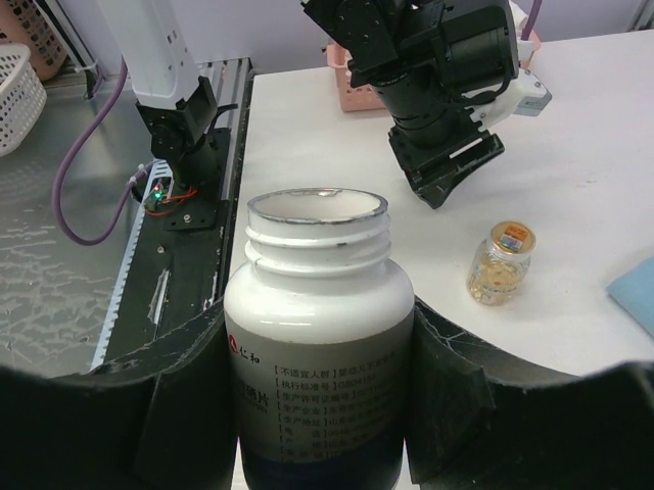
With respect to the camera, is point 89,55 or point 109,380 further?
point 89,55

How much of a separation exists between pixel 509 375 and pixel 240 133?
2.042 feet

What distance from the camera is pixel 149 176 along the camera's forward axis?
593 mm

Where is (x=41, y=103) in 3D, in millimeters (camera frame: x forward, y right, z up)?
(700, -507, 253)

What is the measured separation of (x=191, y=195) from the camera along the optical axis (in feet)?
1.788

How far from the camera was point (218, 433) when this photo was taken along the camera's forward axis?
0.098 metres

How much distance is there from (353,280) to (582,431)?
0.054 meters

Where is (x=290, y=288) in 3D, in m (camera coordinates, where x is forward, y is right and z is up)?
(0.091, -0.008, -0.010)

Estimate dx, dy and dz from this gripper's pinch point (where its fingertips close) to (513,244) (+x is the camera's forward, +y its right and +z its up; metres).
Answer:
(0.202, 0.167, 0.018)

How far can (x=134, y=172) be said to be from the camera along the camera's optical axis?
602 millimetres

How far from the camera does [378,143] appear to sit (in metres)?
0.582

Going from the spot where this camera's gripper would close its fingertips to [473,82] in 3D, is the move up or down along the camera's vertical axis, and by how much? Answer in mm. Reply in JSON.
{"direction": "up", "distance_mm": 148}

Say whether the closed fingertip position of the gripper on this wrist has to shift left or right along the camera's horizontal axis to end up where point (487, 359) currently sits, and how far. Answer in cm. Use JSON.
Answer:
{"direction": "right", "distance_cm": 3.4}

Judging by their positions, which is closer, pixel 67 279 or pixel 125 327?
pixel 125 327

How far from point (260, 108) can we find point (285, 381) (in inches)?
25.04

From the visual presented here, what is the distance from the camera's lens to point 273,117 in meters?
0.643

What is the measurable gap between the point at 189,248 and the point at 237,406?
0.426 meters

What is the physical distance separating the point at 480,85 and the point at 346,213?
0.910 feet

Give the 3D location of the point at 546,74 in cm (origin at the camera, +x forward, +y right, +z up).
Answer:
(63.2, 35.1, 27.6)

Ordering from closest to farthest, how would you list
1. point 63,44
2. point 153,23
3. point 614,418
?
1. point 614,418
2. point 153,23
3. point 63,44

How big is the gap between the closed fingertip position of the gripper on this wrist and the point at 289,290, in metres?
0.059

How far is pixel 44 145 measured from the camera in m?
0.661

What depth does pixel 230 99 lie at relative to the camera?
682mm

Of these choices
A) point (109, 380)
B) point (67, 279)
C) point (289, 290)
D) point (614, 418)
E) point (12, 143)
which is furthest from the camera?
point (12, 143)

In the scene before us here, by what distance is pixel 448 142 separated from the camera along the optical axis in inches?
15.81

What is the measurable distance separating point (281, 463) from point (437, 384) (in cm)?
4.3

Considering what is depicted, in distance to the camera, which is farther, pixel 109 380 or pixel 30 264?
pixel 30 264
